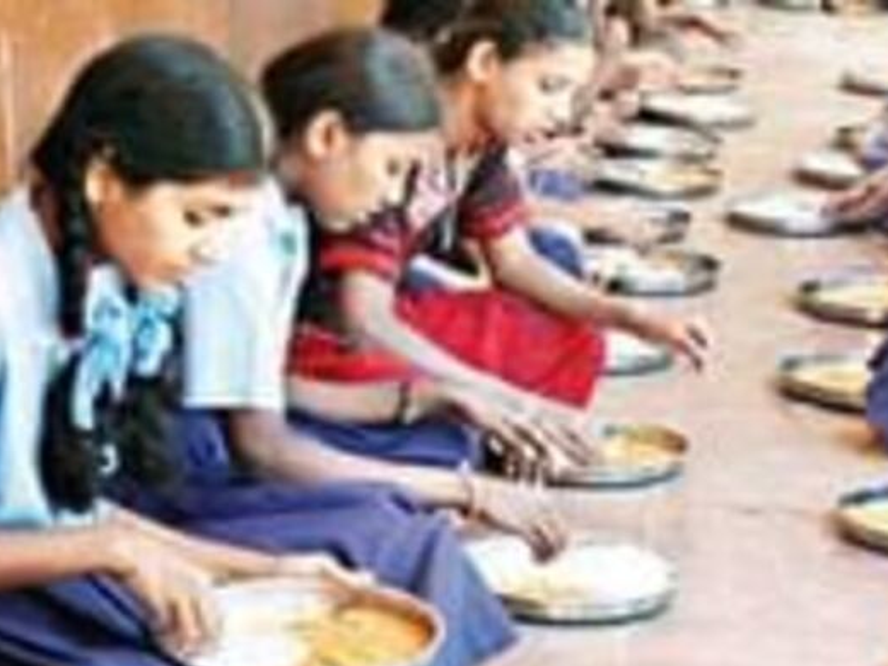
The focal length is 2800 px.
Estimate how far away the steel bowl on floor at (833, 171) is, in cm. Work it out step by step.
Endpoints: (795, 162), (864, 175)
True size ≈ 19.1 cm
Size in the image = sqrt((864 - 795)^2 + (175 - 162)^2) = 70 px
Depth = focal length * true size / size in the image = 2800 * 19.1 / 70 = 764.0 cm
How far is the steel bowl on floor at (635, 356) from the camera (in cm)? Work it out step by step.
Endpoints: (604, 357), (676, 359)
True size ≈ 14.6 cm
Size in the image = sqrt((676 - 604)^2 + (359 - 357)^2) = 72 px
Depth = focal length * true size / size in the image = 2800 * 14.6 / 72 = 567.8 cm
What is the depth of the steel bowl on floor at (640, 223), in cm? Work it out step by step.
Endpoints: (587, 224), (689, 230)
True size ≈ 24.2 cm
Size in the image = sqrt((689 - 587)^2 + (230 - 224)^2) = 102 px
Depth = focal length * true size / size in the image = 2800 * 24.2 / 102 = 664.3 cm
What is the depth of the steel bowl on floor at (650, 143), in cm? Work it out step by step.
Endpoints: (595, 136), (719, 145)
True size ≈ 34.1 cm
Size in the image = sqrt((719 - 595)^2 + (145 - 136)^2) = 124 px
Depth = focal length * true size / size in the image = 2800 * 34.1 / 124 = 770.0 cm
